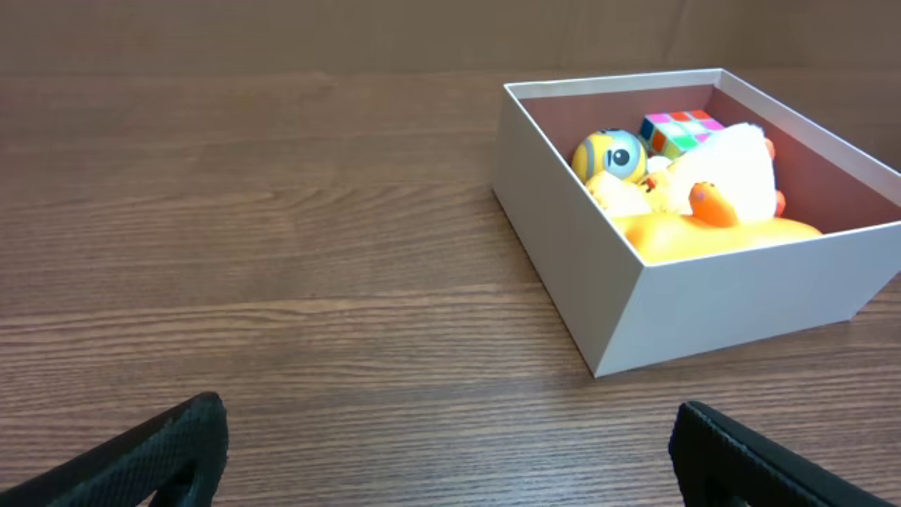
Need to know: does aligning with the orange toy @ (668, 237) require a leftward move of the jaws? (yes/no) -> no
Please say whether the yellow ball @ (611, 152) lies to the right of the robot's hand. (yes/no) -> yes
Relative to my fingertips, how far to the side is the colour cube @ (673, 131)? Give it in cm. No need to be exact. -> 17 cm right
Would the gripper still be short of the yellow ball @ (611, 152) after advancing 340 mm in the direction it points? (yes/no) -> no
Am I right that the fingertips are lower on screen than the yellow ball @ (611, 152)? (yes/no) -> yes
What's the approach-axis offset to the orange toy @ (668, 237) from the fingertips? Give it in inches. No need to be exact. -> 7 in
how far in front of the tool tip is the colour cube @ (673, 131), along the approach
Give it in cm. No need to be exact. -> 29 cm
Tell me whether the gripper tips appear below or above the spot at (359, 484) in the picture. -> above
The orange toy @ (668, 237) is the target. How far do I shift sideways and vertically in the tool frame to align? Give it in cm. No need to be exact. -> 12 cm right; 3 cm down
